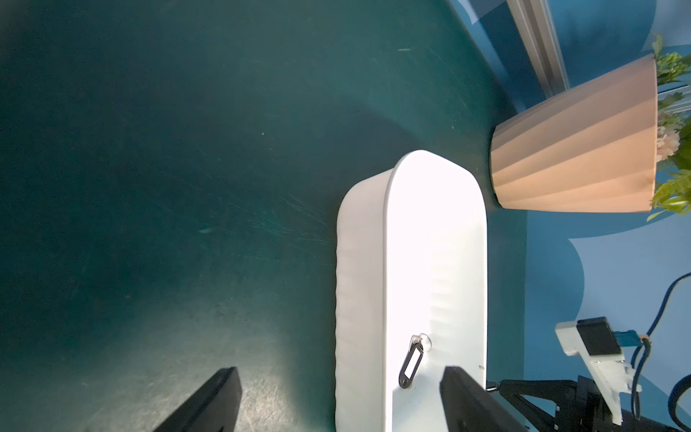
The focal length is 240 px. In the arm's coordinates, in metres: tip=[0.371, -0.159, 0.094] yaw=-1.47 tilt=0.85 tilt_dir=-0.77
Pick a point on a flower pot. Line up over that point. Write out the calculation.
Flower pot: pixel (574, 150)
Where the gripper would land: (259, 314)
Offset right in the picture ≈ 0.376 m
Offset up in the picture ≈ 0.155 m
Picture right, in the arm's axes = (cos(yaw), sin(yaw)) = (cos(-1.47), sin(-1.47)) = (0.101, -0.995)
Picture up, in the arm's axes = (-sin(yaw), cos(yaw)) = (0.995, 0.101)
Move = offset right × picture right + offset up × picture up = 0.376 × (0.101, -0.995) + 0.155 × (0.995, 0.101) = (0.192, -0.358) m
Target = tip + move = (0.371, -0.159) + (0.192, -0.358) = (0.563, -0.517) m
Length of the move = √(0.192² + (-0.358)²) = 0.406 m
Lined up before moving (within 0.02 m)? 0.406 ≥ 0.02, so no
